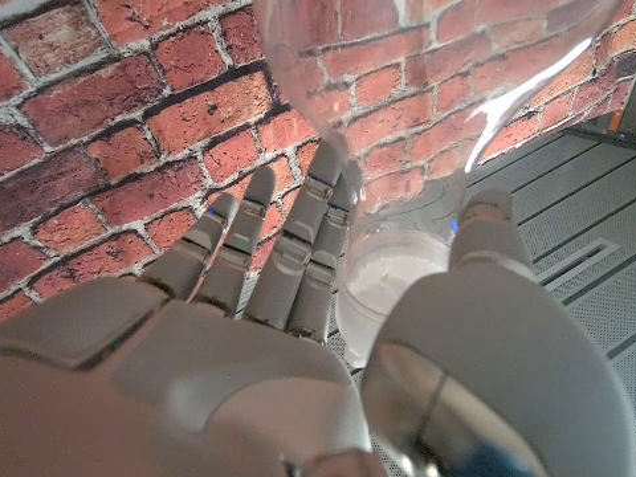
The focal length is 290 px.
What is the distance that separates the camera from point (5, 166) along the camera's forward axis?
0.379 m

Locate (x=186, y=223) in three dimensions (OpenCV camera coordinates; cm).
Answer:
(-23.5, -2.5, 50.9)

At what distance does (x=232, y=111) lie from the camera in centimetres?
45.9

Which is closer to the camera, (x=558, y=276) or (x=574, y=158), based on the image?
(x=558, y=276)

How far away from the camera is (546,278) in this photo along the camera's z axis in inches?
51.57

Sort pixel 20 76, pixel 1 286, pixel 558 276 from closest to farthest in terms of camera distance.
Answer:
pixel 20 76 < pixel 1 286 < pixel 558 276

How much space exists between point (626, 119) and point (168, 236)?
242.4 cm

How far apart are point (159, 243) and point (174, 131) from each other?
0.185 metres

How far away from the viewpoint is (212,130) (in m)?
0.458

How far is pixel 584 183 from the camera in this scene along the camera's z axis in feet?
5.499

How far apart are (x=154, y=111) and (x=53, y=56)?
12.1cm

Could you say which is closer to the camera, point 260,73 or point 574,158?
point 260,73

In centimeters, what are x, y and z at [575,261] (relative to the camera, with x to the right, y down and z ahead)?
(110.0, 9.5, 133.8)

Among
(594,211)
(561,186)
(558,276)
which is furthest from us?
(561,186)

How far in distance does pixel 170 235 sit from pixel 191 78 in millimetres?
239

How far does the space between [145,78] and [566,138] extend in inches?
97.09

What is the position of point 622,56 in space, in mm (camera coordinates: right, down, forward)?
(715, -396, 760)

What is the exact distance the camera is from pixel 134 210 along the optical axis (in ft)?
1.542

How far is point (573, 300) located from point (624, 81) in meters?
0.753

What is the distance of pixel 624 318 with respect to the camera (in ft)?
3.661

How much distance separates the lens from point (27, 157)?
15.19 inches

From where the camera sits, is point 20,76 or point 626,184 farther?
point 626,184

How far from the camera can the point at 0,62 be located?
0.337 metres
